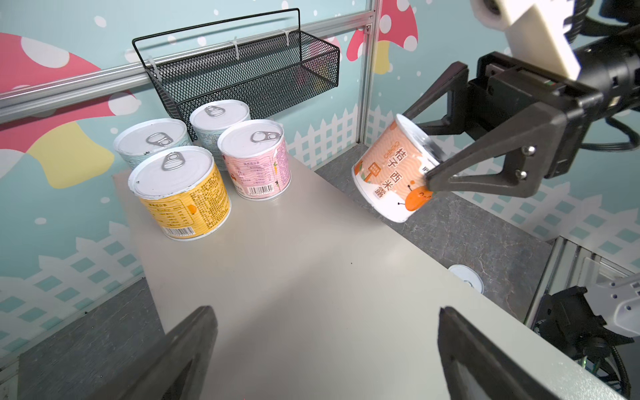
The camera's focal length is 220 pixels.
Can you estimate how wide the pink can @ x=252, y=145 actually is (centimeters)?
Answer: 6.7 cm
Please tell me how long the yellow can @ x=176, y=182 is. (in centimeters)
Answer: 9.6 cm
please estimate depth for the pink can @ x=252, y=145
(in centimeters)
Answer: 24.9 cm
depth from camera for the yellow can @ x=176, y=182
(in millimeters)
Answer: 209 mm
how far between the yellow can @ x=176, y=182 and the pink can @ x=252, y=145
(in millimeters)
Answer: 81 mm
